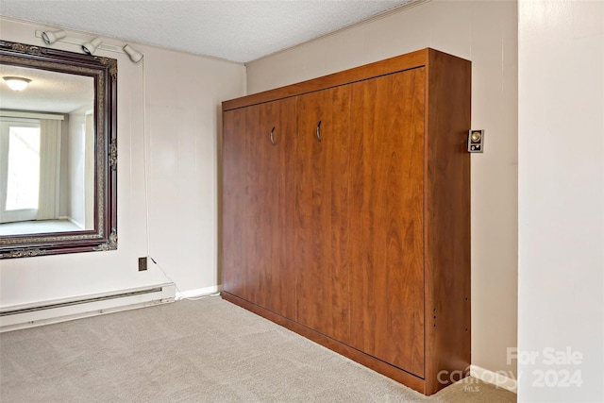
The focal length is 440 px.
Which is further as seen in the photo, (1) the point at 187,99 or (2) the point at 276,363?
(1) the point at 187,99

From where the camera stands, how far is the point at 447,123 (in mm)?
2316

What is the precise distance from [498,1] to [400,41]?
703 mm

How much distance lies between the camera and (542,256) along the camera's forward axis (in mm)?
943

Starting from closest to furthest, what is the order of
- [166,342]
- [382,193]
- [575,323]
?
[575,323]
[382,193]
[166,342]

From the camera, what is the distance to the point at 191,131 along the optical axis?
4047 millimetres

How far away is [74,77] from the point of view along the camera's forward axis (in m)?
3.44

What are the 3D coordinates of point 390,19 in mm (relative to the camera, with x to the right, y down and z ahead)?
(595, -1228, 2969)

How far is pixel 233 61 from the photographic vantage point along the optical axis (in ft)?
14.1

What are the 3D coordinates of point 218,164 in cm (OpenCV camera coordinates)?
(-81, -36, 425)

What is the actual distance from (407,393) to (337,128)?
1551mm

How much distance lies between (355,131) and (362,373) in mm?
1393

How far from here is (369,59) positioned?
313cm

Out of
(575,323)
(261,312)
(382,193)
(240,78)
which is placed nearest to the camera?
(575,323)

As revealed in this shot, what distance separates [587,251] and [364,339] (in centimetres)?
185

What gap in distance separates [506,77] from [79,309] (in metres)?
3.35

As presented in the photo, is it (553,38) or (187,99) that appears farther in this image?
(187,99)

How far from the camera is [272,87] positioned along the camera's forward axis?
4.05 metres

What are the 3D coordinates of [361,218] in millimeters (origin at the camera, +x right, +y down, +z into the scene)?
(355, 101, 2607)

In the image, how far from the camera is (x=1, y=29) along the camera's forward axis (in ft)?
10.2

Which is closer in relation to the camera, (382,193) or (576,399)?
(576,399)

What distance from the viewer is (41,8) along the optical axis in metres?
2.93

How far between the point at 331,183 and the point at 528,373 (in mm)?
1936
